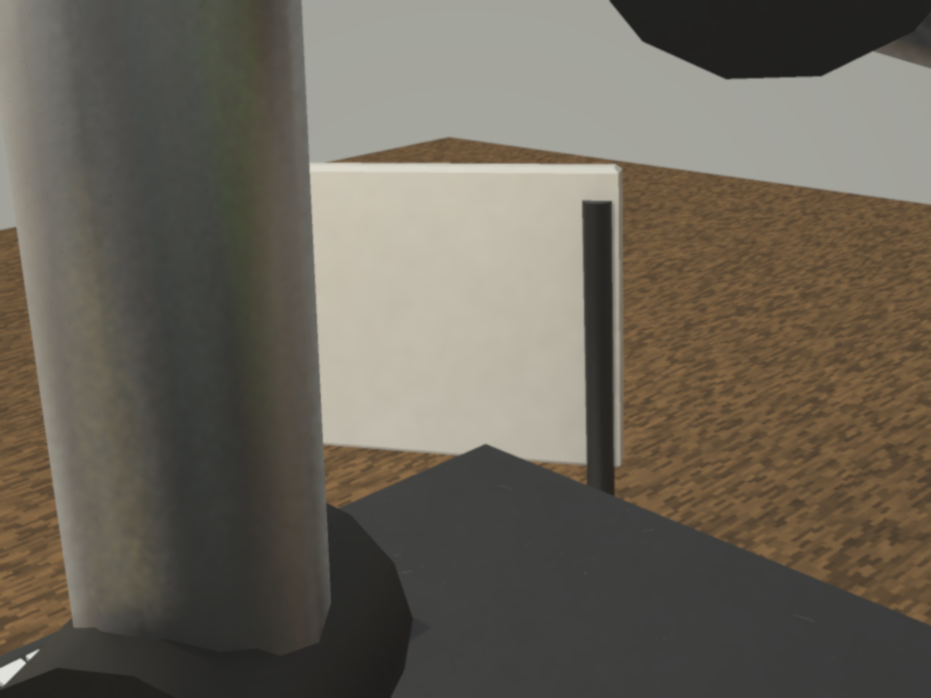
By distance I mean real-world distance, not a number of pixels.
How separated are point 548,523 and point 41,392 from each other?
1.646ft

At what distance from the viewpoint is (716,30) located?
24.6cm

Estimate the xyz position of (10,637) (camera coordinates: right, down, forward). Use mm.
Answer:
(-751, 476, 1913)

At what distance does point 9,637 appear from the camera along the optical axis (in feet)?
6.276

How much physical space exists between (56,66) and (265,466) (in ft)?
0.324

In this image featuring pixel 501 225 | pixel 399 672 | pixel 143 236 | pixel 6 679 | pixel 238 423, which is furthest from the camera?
pixel 501 225

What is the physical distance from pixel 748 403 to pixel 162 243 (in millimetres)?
2520

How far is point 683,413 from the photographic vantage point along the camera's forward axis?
8.606 feet

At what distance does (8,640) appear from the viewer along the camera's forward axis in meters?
1.905

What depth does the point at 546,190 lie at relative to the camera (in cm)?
107.6

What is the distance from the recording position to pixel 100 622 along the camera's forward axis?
280 millimetres

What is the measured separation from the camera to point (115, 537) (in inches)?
10.58

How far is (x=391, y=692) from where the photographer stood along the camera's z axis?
1.143 ft

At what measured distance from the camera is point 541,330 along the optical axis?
1126mm

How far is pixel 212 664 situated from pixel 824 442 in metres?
2.320

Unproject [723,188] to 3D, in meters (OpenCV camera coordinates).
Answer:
(1.050, -0.652, 4.711)

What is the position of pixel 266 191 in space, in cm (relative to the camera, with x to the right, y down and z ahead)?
(-4.3, -3.4, 25.2)

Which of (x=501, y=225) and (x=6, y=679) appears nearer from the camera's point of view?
(x=6, y=679)

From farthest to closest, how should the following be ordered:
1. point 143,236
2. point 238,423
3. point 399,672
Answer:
point 399,672 > point 238,423 > point 143,236

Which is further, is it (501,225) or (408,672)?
(501,225)

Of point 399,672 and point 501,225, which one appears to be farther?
point 501,225

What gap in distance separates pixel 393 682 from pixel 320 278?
2.803 feet

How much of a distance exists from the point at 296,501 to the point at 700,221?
408.1 centimetres
